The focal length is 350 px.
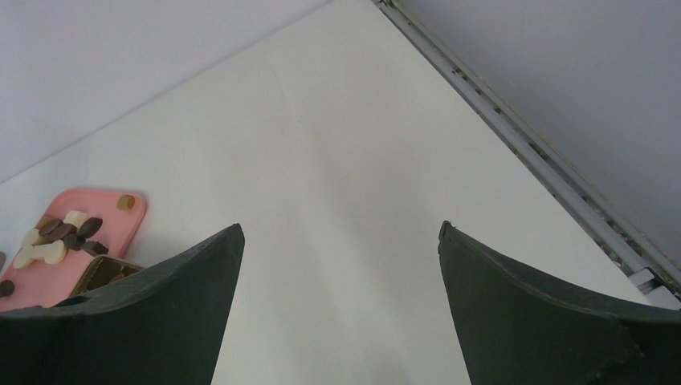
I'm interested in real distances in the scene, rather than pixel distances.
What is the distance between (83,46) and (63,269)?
0.36 metres

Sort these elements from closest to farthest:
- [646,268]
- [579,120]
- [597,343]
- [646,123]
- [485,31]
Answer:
[597,343] < [646,123] < [646,268] < [579,120] < [485,31]

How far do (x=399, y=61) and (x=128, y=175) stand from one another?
0.49m

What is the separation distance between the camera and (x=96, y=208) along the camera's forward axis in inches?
22.61

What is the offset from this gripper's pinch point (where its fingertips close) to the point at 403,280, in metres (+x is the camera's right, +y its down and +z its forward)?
(0.067, 0.078, 0.226)

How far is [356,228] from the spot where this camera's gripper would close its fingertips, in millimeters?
274

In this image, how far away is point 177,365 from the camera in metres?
0.09

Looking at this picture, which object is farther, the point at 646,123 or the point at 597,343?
the point at 646,123

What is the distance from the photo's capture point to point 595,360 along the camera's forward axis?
0.191 feet

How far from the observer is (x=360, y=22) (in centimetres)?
60.9

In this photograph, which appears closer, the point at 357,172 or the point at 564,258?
the point at 564,258

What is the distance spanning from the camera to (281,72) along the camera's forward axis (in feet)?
1.98

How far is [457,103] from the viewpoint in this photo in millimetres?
468

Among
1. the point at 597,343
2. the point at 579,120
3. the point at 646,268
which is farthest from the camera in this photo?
the point at 579,120

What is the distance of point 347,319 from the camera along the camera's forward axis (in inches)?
14.66

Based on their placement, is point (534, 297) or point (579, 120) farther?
point (579, 120)

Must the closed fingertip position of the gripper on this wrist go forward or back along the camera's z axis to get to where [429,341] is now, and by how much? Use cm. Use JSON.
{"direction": "forward", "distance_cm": 19.0}

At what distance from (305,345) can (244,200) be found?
220 mm

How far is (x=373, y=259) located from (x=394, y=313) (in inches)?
2.52

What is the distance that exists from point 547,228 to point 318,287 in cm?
25.6

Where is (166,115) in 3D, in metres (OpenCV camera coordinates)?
(-0.330, -0.145, 0.643)

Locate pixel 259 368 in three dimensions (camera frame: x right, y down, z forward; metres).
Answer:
(-0.091, 0.192, 0.374)

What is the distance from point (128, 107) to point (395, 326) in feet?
2.14

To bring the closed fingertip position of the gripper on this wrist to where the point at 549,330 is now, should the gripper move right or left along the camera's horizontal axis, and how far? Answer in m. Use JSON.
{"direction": "right", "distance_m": 0.043}

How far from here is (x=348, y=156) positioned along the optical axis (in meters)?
0.48

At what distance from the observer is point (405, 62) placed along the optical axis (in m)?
0.53

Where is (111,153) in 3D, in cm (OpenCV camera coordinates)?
(-43.2, -7.3, 63.7)
